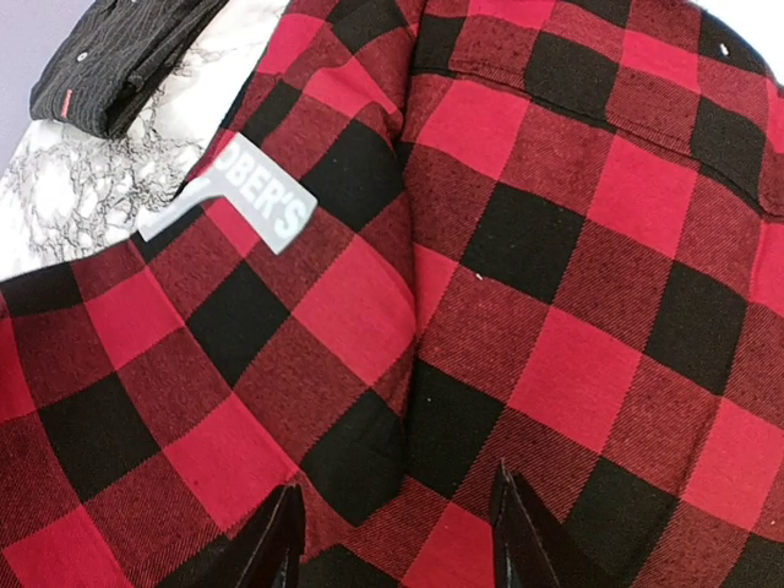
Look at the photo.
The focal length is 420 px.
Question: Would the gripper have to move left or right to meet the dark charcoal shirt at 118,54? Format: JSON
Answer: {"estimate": "left"}

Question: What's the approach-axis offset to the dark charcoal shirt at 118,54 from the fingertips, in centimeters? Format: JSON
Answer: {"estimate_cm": 26.2}

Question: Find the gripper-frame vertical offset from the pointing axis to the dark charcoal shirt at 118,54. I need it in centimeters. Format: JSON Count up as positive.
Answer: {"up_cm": 14.7}

